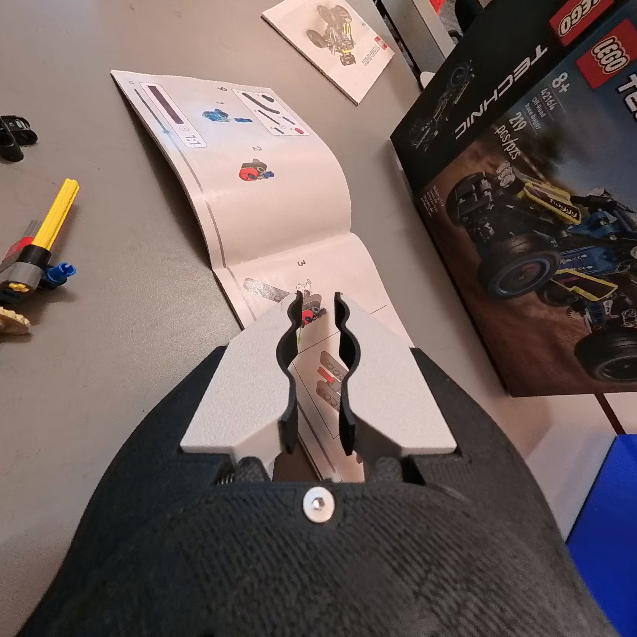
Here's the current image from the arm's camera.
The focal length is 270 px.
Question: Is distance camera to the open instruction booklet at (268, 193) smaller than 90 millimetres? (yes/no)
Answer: no

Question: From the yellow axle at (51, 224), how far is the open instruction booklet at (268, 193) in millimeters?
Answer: 94 millimetres

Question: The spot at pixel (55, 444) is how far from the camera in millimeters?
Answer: 97 millimetres

